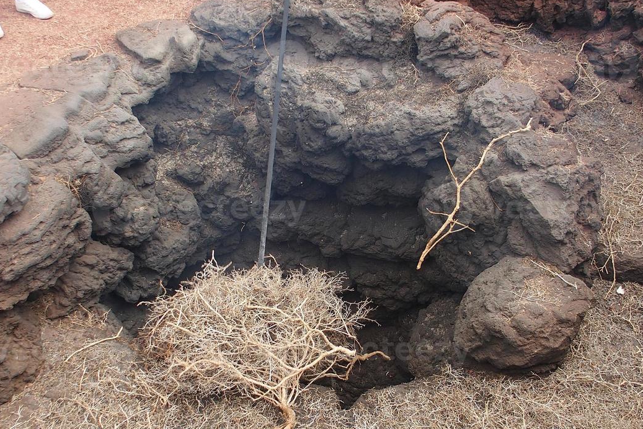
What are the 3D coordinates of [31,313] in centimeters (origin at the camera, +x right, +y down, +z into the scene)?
(-187, 64, 383)

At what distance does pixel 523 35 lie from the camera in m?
5.30

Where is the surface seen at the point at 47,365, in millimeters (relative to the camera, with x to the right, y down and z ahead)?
(-1680, 926, 3638)

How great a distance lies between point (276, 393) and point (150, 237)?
1.99 metres

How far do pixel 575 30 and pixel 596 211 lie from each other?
220 cm

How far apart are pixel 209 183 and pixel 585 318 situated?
325cm

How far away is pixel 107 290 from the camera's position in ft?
14.5

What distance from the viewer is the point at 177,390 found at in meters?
3.44

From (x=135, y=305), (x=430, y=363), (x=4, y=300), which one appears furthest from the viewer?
(x=135, y=305)

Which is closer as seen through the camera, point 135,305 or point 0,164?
point 0,164

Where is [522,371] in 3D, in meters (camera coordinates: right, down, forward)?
(1.19, 0.93, 3.51)

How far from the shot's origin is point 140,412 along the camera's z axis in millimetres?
3361

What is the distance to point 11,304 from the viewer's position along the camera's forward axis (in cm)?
358

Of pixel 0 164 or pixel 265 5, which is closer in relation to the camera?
pixel 0 164

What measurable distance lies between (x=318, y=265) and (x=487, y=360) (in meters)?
2.27

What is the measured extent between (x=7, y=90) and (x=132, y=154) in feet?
3.19

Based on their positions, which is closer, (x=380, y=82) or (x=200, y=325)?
(x=200, y=325)

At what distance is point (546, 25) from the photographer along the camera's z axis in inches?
213

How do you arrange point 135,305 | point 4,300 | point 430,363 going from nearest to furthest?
1. point 4,300
2. point 430,363
3. point 135,305

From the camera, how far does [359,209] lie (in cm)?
527

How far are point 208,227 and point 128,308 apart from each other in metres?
1.02

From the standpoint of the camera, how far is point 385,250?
5085 mm

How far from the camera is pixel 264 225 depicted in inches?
184
